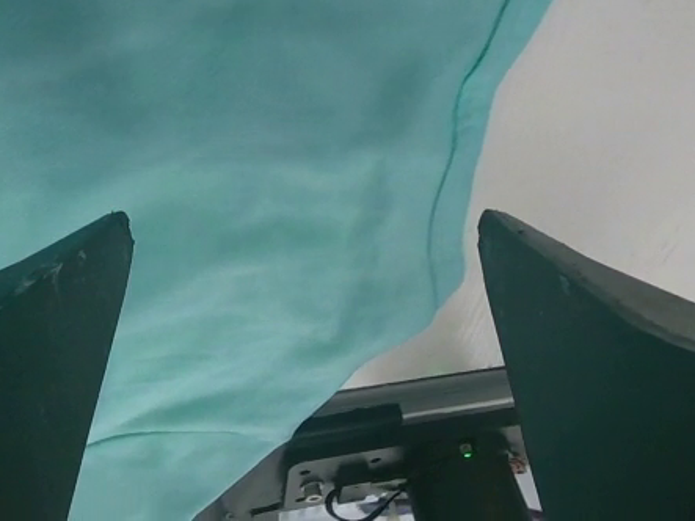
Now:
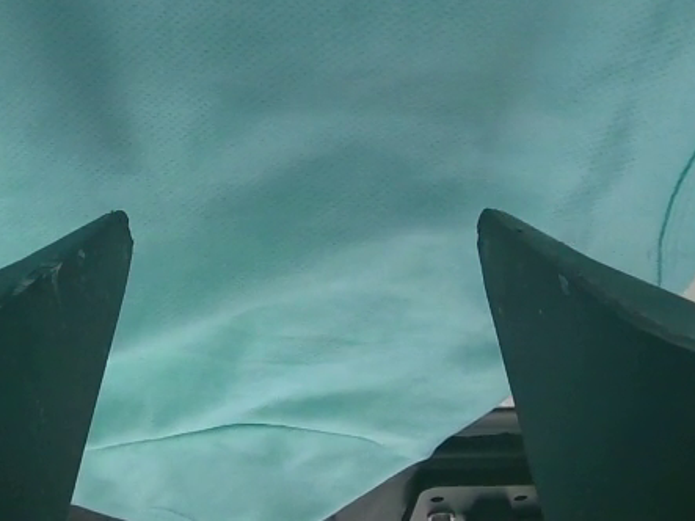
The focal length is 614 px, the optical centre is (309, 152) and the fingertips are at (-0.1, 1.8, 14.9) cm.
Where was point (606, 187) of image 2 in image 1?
[380, 221]
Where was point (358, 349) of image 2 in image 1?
[210, 361]
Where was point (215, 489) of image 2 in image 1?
[106, 494]
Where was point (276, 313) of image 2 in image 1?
[132, 341]
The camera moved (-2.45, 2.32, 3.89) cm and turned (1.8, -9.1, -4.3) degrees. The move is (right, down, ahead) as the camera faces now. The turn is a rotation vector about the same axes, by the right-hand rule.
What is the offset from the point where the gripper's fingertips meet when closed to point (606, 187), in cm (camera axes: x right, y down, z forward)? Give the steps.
Same point in image 1: (380, 221)
Lens distortion: small
With the camera's turn undone = (380, 221) rotated by (-1.8, 9.1, 4.3) degrees = (476, 252)
Disparity in x = 476 - 606 = -130 px
Pixels from centre = 476 - 309 = 167 px
Depth = (focal length · move right - pixels from centre · move ahead) / disparity = (614 · (-2.45) - 167 · 3.89) / (-130) = (-1504.3 - 649.63) / (-130) = -2153.93 / (-130) = 16.6 cm
Right of the camera = (x - centre x) · depth / focal length = (606 - 309) · 16.6 / 614 = 8.0 cm
Down from the camera = (y - centre y) · depth / focal length = (187 - 152) · 16.6 / 614 = 0.9 cm
From the fingertips = (right, down, depth) - fingertips = (8.0, 0.9, 16.6) - (-0.1, 1.8, 14.9) = (8.1, -0.9, 1.7) cm
Would the fingertips close on that exact spot? no
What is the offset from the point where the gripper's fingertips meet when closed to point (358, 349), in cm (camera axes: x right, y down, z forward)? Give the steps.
Same point in image 1: (210, 361)
Lens distortion: small
With the camera's turn undone = (210, 361) rotated by (-1.8, 9.1, 4.3) degrees = (292, 375)
Disparity in x = 292 - 358 = -66 px
Pixels from centre = 292 - 309 = -17 px
Depth = (focal length · move right - pixels from centre · move ahead) / disparity = (614 · (-2.45) - (-17) · 3.89) / (-66) = (-1504.3 - (-66.13)) / (-66) = -1438.17 / (-66) = 21.8 cm
Right of the camera = (x - centre x) · depth / focal length = (358 - 309) · 21.8 / 614 = 1.7 cm
Down from the camera = (y - centre y) · depth / focal length = (349 - 152) · 21.8 / 614 = 7.0 cm
From the fingertips = (right, down, depth) - fingertips = (1.7, 7.0, 21.8) - (-0.1, 1.8, 14.9) = (1.8, 5.2, 6.9) cm
Would the fingertips close on that exact spot? no
